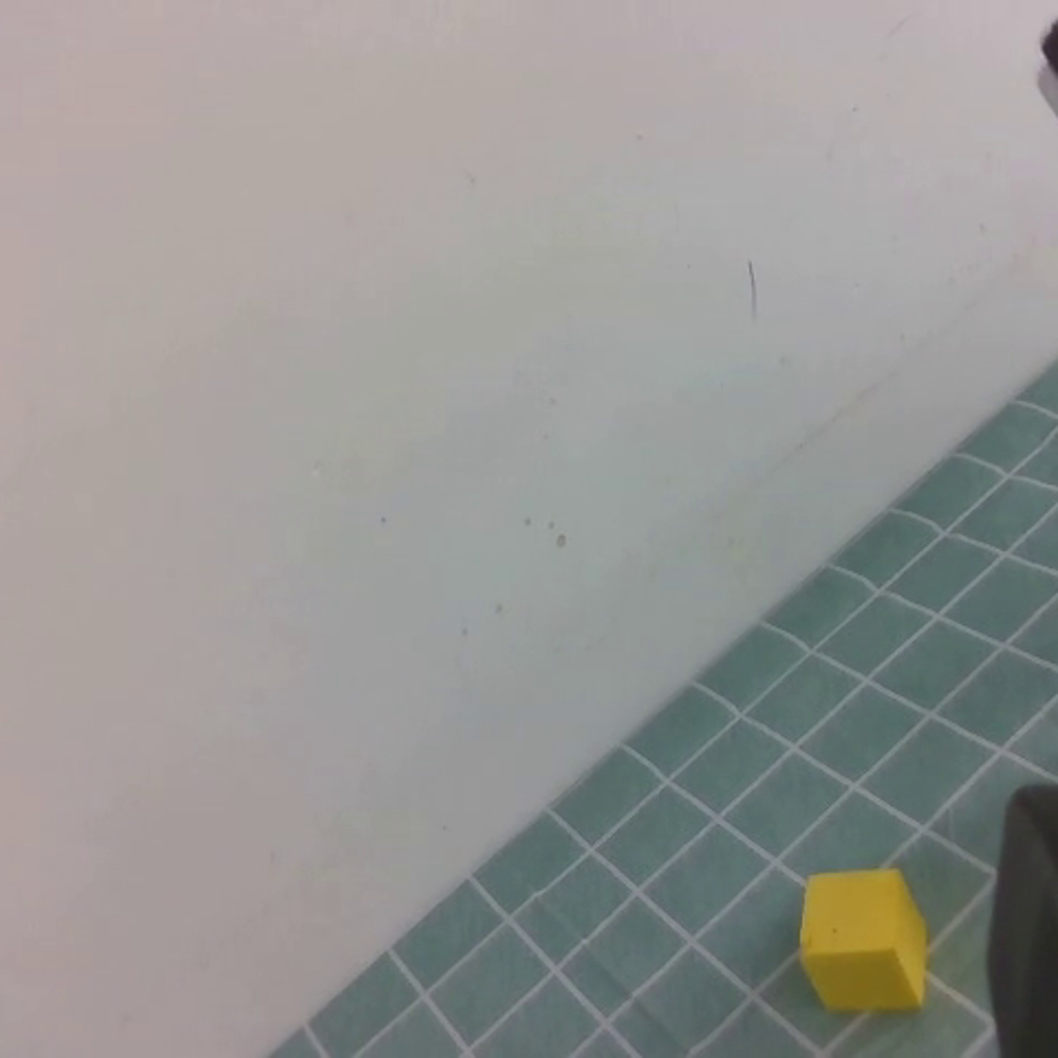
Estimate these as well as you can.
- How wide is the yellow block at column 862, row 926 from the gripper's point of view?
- 4.7 centimetres
